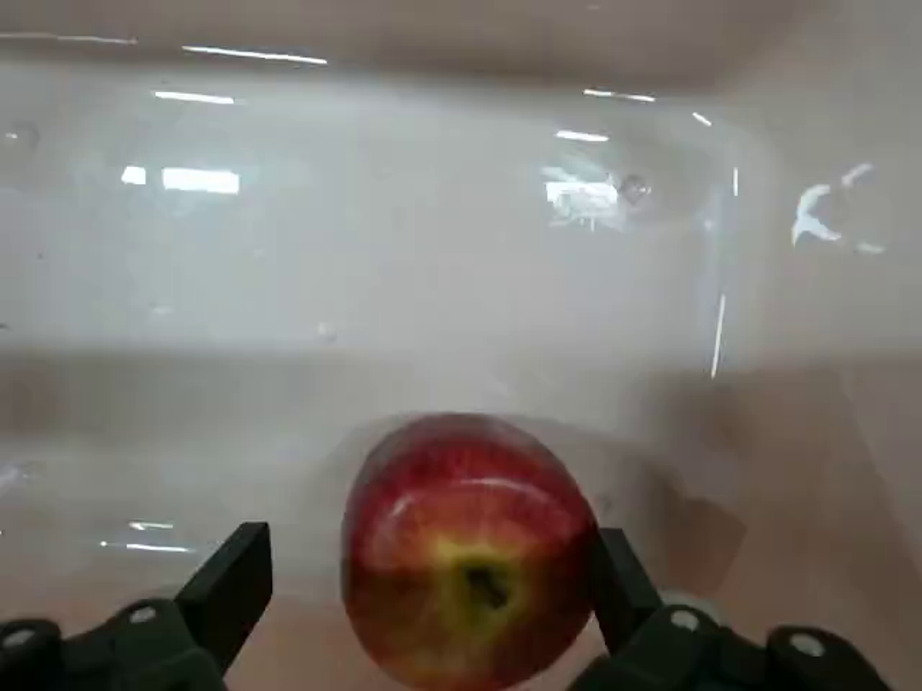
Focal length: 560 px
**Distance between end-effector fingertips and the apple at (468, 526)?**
About 1.0 inches straight-line.

